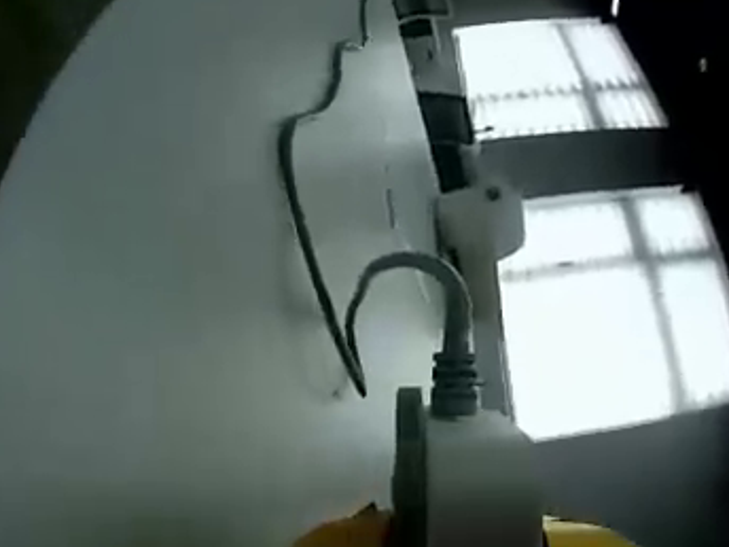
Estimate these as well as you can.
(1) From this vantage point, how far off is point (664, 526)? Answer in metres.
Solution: 1.94 meters.
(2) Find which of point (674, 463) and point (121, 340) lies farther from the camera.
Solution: Point (674, 463).
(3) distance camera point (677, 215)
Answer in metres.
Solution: 2.69 meters.
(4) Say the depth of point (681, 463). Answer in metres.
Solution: 2.07 meters.
